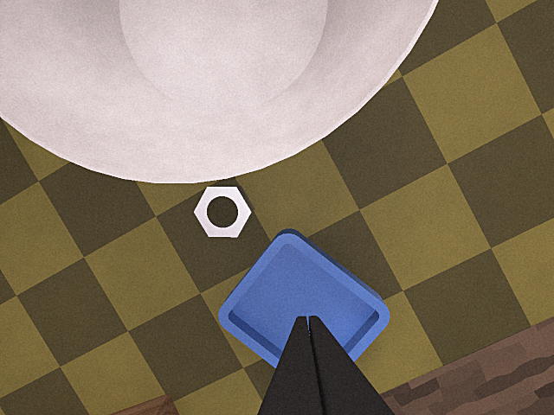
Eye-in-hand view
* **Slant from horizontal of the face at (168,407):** 90 degrees
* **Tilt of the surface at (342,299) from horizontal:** 0 degrees
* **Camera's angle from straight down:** 8 degrees
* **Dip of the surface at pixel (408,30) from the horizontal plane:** 74 degrees
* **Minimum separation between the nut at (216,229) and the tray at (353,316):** 1.6 cm
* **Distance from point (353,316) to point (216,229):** 8.6 cm
